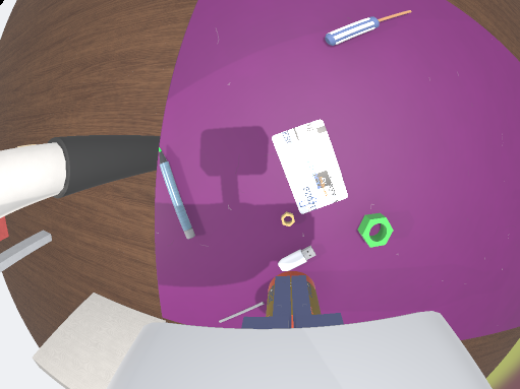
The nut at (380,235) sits twenty-four centimetres from the camera.
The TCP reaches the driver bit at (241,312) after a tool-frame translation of six centimetres left, thirteen centimetres down and twelve centimetres forward.
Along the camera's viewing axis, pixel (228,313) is twenty-eight centimetres out.
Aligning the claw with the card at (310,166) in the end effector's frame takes two centimetres right and five centimetres up.
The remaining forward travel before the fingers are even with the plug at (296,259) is eleven centimetres.
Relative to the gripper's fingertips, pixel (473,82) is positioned twenty-five centimetres right, eighteen centimetres up and thirteen centimetres forward.
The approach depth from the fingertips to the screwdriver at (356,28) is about eleven centimetres.
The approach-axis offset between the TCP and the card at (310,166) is twelve centimetres.
